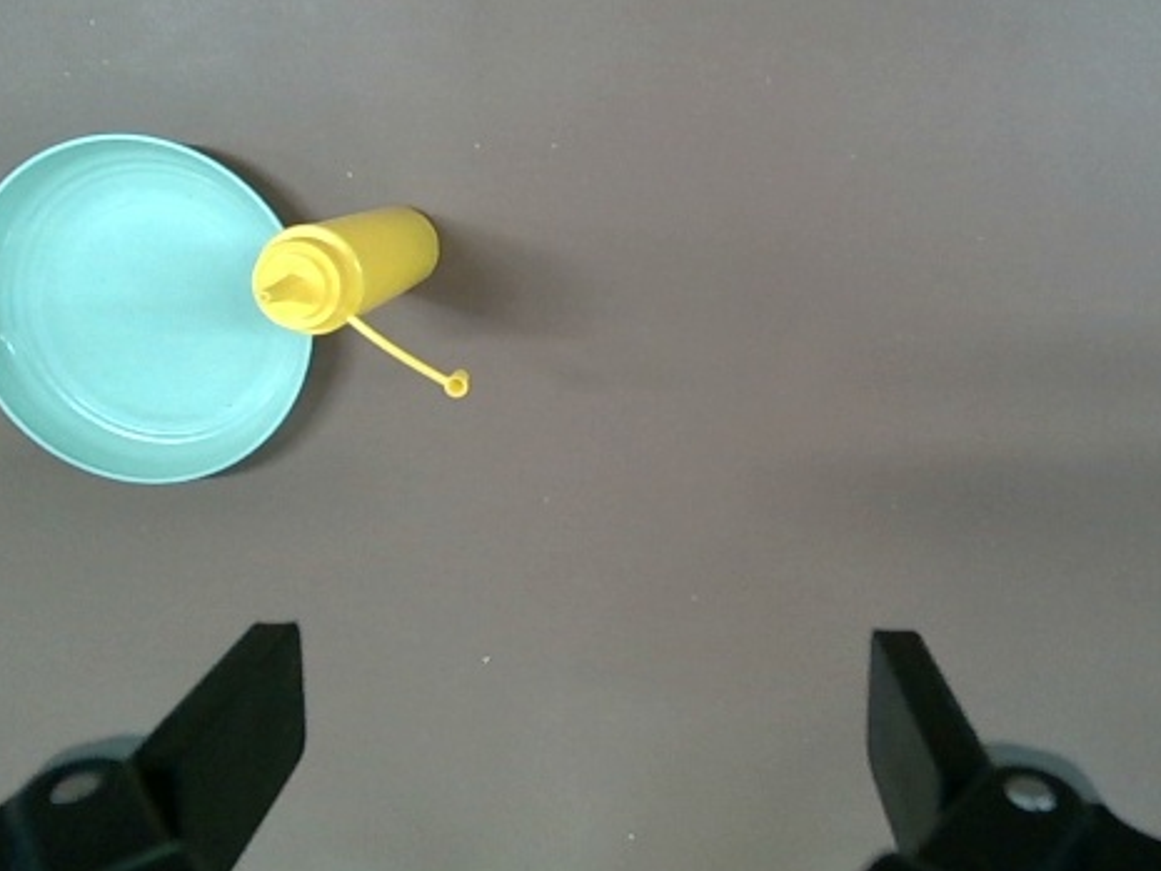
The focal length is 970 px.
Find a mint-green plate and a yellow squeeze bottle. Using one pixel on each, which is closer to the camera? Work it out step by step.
Mint-green plate: pixel (121, 338), depth ~ 55.8 cm
Yellow squeeze bottle: pixel (320, 275), depth ~ 40.1 cm
Depths: 40.1 < 55.8
Closer: yellow squeeze bottle
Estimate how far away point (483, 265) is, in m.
0.551
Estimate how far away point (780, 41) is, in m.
0.526
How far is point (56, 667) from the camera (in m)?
0.603
